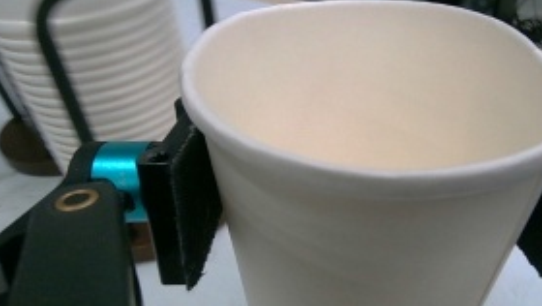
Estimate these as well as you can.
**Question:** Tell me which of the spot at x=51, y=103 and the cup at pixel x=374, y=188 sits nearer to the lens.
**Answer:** cup at pixel x=374, y=188

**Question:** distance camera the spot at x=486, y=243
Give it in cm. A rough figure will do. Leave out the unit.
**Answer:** 7

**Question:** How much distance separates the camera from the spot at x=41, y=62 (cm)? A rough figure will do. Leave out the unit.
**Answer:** 18

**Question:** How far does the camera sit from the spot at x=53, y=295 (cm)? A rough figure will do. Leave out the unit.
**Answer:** 6

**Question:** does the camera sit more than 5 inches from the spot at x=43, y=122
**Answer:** Yes.

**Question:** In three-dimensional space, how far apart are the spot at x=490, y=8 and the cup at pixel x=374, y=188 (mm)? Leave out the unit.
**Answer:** 1712

